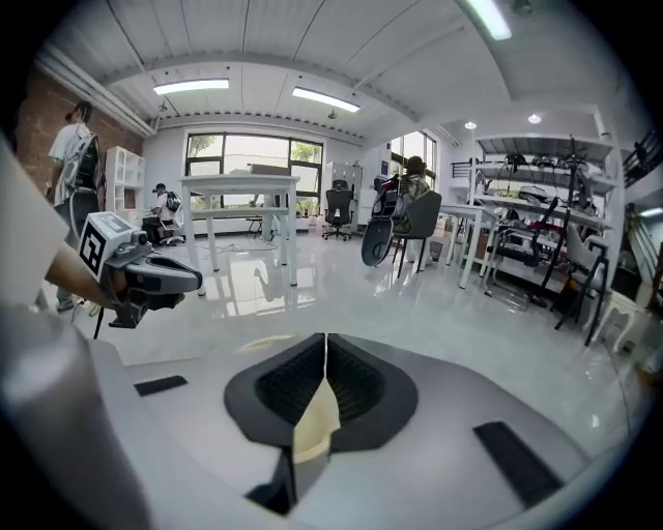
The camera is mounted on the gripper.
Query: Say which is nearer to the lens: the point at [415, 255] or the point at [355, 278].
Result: The point at [355, 278]
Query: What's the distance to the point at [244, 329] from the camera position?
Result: 0.69 metres
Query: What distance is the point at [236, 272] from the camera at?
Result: 1.36 metres
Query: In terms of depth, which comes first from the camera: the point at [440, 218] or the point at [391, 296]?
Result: The point at [391, 296]
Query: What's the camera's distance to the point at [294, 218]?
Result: 1.07 metres
